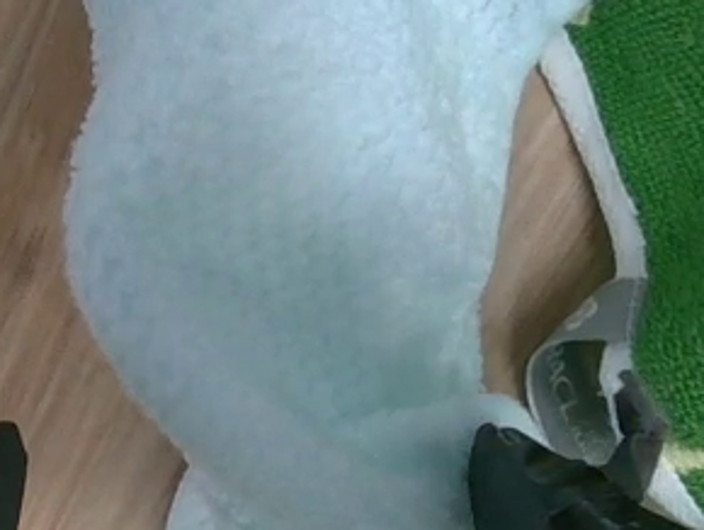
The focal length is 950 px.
The spot at pixel x=350, y=93 appears at a camera distance of 13 centimeters.
Looking through the camera, the spot at pixel x=20, y=96 is about 16 centimeters away.
The spot at pixel x=525, y=331 appears at a camera distance of 18 centimeters.
